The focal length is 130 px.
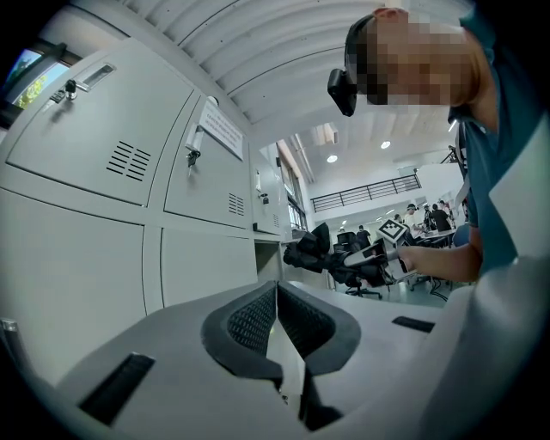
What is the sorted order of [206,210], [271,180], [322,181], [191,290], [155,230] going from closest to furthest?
[155,230]
[191,290]
[206,210]
[271,180]
[322,181]

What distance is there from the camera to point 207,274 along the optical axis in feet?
0.834

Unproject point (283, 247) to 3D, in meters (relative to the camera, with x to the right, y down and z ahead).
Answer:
(0.038, 0.154, 0.674)

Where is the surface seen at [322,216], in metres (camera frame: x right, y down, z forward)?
(2.578, -0.100, 6.907)

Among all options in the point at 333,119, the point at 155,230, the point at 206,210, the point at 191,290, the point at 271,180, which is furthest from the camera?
the point at 333,119

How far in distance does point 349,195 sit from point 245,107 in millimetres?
6779

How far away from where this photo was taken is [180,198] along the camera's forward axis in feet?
0.766

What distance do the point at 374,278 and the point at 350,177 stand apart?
753.6cm

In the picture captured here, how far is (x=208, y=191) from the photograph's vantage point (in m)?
0.310

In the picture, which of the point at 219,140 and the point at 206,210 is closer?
the point at 206,210

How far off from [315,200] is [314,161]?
7.100 feet

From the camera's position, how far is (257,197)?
0.530 m

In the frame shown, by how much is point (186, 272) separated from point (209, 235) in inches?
3.89

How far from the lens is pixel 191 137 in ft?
0.897

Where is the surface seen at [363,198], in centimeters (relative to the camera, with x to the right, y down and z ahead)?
(474.0, -111.8, 617.0)

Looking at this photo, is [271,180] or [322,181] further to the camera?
[322,181]

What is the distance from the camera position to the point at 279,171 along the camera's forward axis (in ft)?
8.944

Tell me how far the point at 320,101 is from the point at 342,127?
4610 mm

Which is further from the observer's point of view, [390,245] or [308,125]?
[308,125]

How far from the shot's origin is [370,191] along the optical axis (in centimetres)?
604.7

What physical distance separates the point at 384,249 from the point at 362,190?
753.8 cm

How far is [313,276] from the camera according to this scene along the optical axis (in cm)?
57.6

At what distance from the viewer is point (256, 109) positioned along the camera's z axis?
4.389 feet
